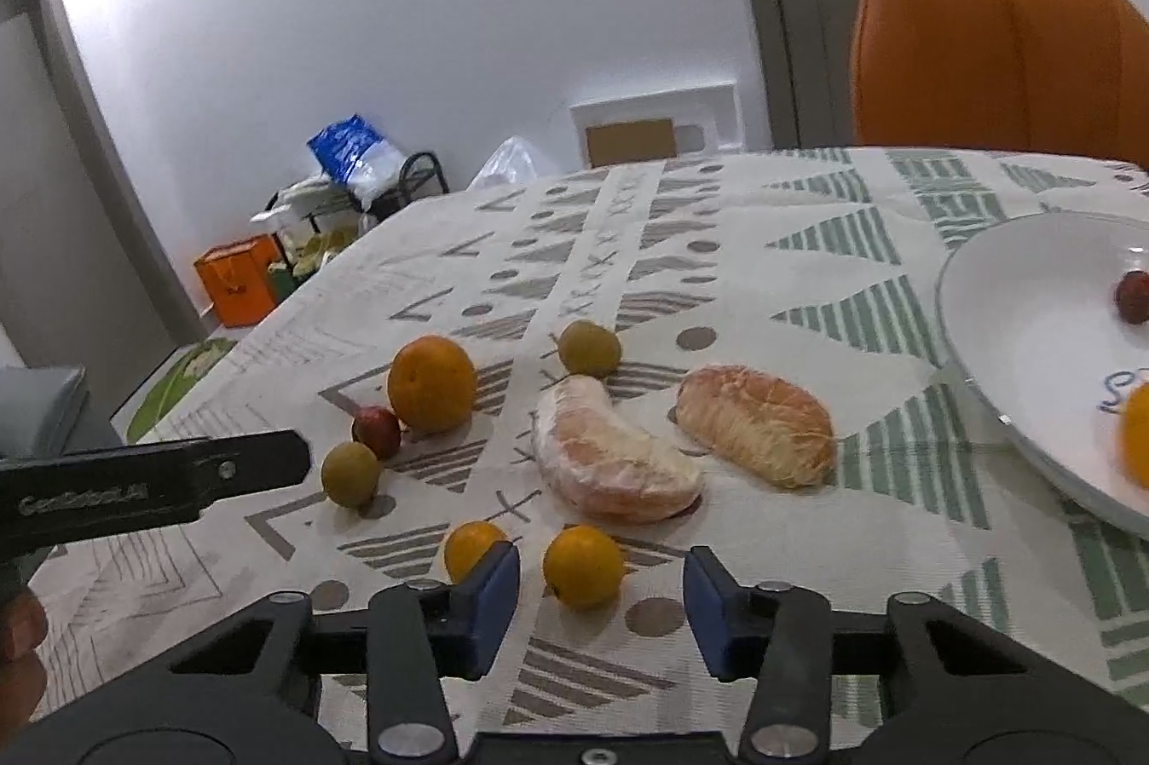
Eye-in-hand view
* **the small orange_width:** 27 millimetres
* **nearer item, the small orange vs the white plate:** The small orange
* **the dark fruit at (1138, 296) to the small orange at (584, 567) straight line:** 273 millimetres
